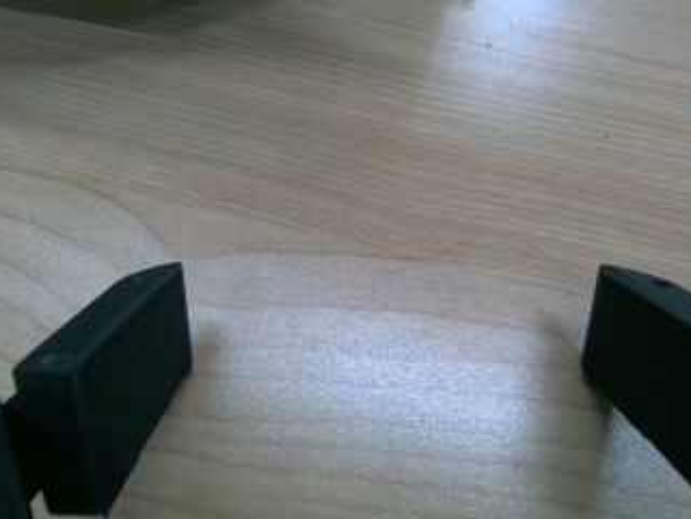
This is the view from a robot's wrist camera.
### Identify whichever of the surface at column 519, row 351 and the table @ column 407, row 130 lies farther from the camera. Tell me briefly.
Looks like the table @ column 407, row 130.

### From where the camera is, is the surface at column 167, row 154 the more distant one compared to the surface at column 381, row 468?
Yes

### Quick one: depth of the surface at column 584, row 143 in centimeters? Tell me briefly.
Somewhere near 13 centimeters.

### How far is the surface at column 303, row 496 from where the picture was taken in centimeters? Answer in a sentence.
The depth is 9 centimeters.

